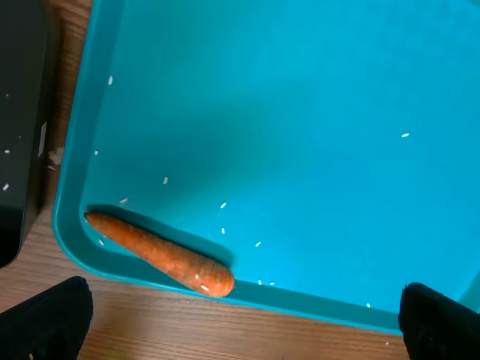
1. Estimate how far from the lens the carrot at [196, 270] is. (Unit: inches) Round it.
~10 inches.
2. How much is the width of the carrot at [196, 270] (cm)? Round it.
~2 centimeters.
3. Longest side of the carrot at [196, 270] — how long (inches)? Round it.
~5 inches.
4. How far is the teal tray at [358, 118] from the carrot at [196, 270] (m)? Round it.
~0.17 meters.
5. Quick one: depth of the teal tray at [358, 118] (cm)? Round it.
~25 centimeters.
